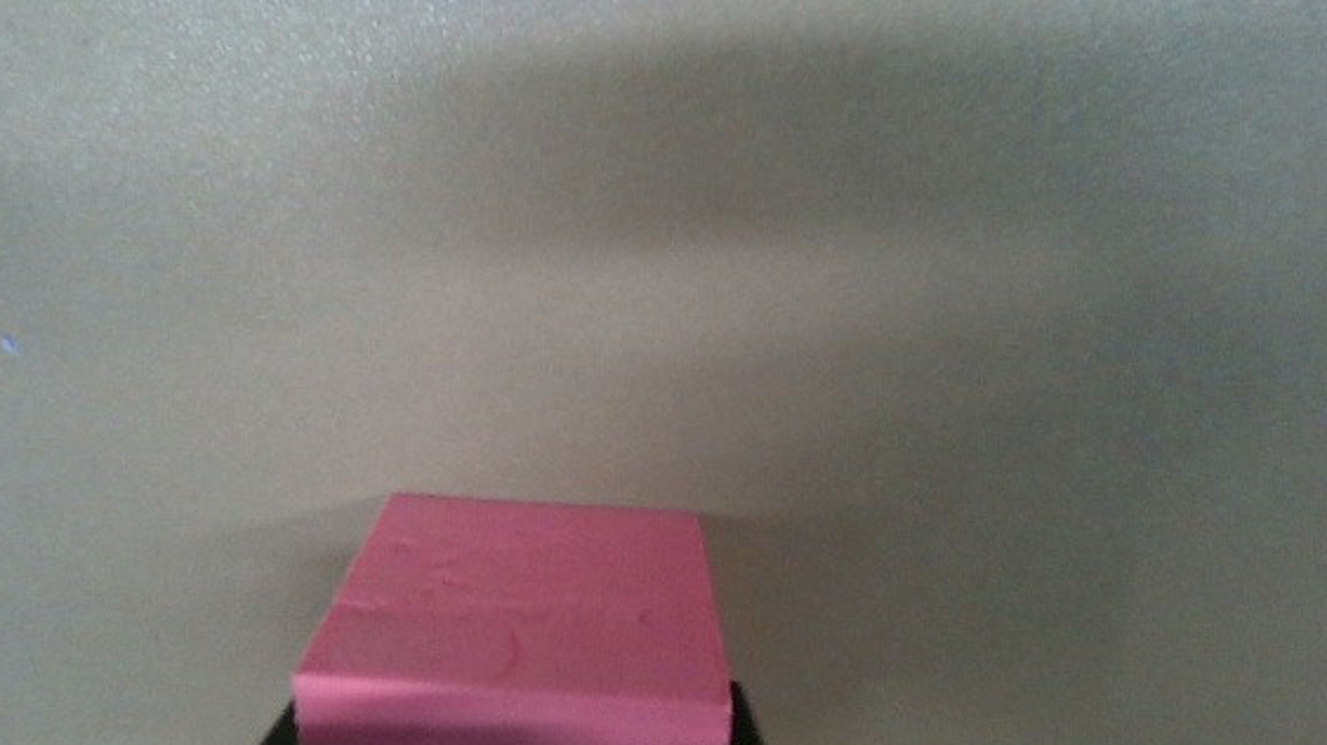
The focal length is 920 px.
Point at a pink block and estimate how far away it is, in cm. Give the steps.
Position in the image: (512, 680)
Endpoints: (300, 728), (727, 728)
Apparent span = 727 − 300 = 427 px
Actual span ≈ 5.9 cm
Depth = focal length × actual span ÷ apparent span = 920 × 5.9 ÷ 427 = 12.7 cm
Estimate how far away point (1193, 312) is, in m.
0.16
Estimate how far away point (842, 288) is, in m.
0.16
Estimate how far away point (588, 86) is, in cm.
15.1
